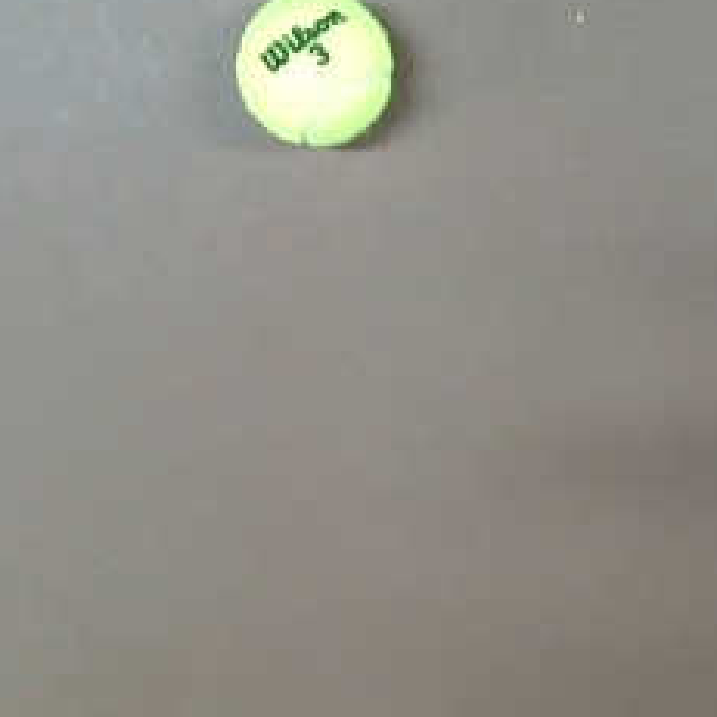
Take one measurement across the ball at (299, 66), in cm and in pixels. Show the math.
True size ≈ 6.7 cm
Endpoints: (237, 66), (392, 66)
Size in pixels = 392 - 237 = 155 px
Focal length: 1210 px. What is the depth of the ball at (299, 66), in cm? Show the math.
Distance = focal length × true size / size in pixels = 1210 × 6.7 / 155 = 52.3 cm
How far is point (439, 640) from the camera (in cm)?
62.4
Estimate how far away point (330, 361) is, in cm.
59.6
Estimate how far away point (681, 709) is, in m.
0.63
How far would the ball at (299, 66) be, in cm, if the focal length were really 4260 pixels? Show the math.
Distance = focal length × true size / size in pixels = 4260 × 6.7 / 155 = 184.1 cm
